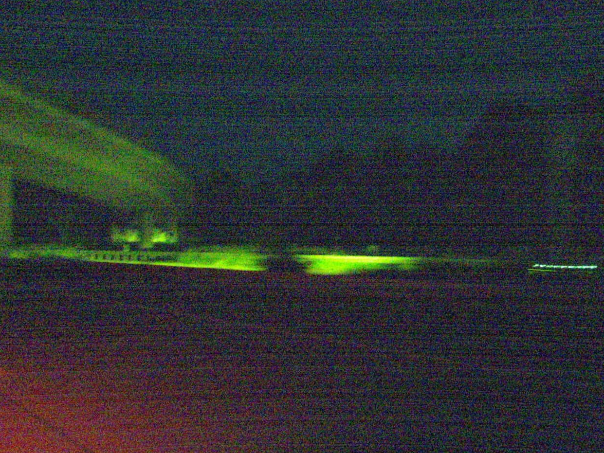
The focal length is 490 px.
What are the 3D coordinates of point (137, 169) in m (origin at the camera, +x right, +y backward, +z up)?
(-10.72, -32.26, 3.64)

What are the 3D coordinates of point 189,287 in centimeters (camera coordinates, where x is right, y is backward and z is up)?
(-257, -1123, -136)

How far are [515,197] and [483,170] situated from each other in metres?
6.45

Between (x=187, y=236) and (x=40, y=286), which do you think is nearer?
(x=40, y=286)

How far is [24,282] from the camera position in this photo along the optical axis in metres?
16.2

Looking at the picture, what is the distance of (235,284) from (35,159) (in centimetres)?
1951

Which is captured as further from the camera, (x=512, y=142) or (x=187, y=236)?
(x=187, y=236)

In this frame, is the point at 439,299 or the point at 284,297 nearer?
the point at 439,299

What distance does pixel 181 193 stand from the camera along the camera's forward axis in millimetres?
44587

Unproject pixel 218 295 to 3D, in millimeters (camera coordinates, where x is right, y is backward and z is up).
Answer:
(-1839, -10854, -1491)

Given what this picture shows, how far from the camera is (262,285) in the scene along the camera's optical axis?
950cm

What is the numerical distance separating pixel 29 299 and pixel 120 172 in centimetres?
2088

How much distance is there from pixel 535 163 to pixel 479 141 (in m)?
15.3

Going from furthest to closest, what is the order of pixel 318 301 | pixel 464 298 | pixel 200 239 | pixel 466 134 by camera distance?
pixel 200 239 > pixel 466 134 > pixel 318 301 > pixel 464 298

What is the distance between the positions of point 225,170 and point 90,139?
49358mm

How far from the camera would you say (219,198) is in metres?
62.8

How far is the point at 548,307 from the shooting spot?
5.88 meters

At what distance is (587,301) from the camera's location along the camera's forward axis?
5.63 metres

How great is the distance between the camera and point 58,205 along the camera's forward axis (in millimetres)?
64011

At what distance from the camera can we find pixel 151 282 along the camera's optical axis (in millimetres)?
12867

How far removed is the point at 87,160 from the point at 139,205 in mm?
17585

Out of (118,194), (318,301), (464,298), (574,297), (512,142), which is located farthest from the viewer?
(512,142)

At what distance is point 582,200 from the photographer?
43156mm
